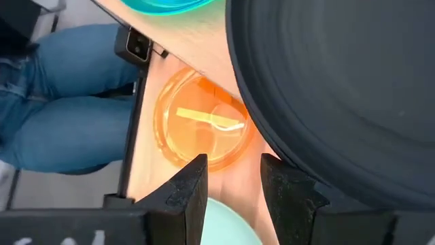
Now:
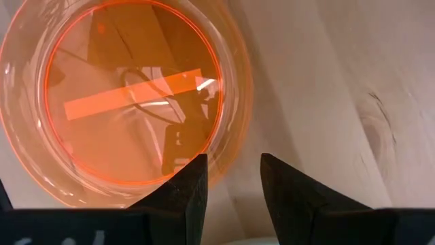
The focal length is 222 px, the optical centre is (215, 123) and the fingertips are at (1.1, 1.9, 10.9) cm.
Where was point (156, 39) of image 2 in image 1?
[227, 100]
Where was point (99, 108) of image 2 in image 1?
[190, 116]
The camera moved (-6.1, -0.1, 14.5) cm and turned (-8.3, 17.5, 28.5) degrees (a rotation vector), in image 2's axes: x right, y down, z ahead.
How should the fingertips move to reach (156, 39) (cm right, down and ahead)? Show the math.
Same point in image 1: (227, 100)
Lens distortion: small
Corrected for the turn = (227, 100) rotated by (8.3, -17.5, -28.5) degrees = (138, 81)
Disparity in y = 81 - 39 = 42 px
Pixels from centre = 81 - 123 = -42 px
Depth = (focal length * move down - pixels from centre * move ahead) / disparity = (222 * (-0.1) - (-42) * 14.5) / 42 = (-22.2 - (-609)) / 42 = 586.8 / 42 = 14.0 cm
Right of the camera = (x - centre x) * depth / focal length = (156 - 215) * 14.0 / 222 = -3.7 cm
Down from the camera = (y - centre y) * depth / focal length = (39 - 123) * 14.0 / 222 = -5.3 cm
From the fingertips = (right, down, depth) - fingertips = (-3.7, -5.3, 14.0) - (1.1, 1.9, 10.9) = (-4.8, -7.2, 3.1) cm
Between the fingers? no
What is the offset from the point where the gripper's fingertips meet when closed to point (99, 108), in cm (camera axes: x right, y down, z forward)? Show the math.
Same point in image 1: (190, 116)
Lens distortion: small, but there's too little parallax to triangulate reliably
Estimated depth ≈ 14.2 cm
Right of the camera = (x - centre x) * depth / focal length = (99 - 215) * 14.2 / 222 = -7.4 cm
Down from the camera = (y - centre y) * depth / focal length = (108 - 123) * 14.2 / 222 = -1.0 cm
From the fingertips = (right, down, depth) - fingertips = (-7.4, -1.0, 14.2) - (1.1, 1.9, 10.9) = (-8.5, -2.9, 3.3) cm
Between the fingers? no
